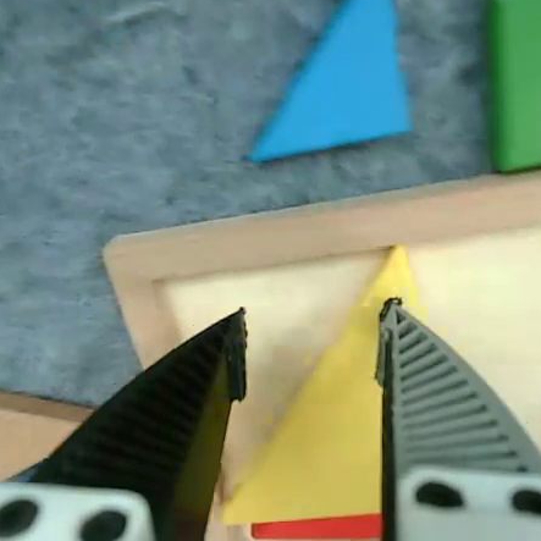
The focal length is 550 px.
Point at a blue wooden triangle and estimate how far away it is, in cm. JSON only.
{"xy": [346, 71], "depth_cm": 10.9}
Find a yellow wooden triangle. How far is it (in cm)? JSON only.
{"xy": [340, 437], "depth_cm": 14.8}
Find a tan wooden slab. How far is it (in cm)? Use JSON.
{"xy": [17, 432], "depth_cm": 15.2}
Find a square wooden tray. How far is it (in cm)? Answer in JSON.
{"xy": [370, 216], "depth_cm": 12.2}
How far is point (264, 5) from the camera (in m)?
0.112
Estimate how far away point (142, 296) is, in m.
0.132
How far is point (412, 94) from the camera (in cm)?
11.9
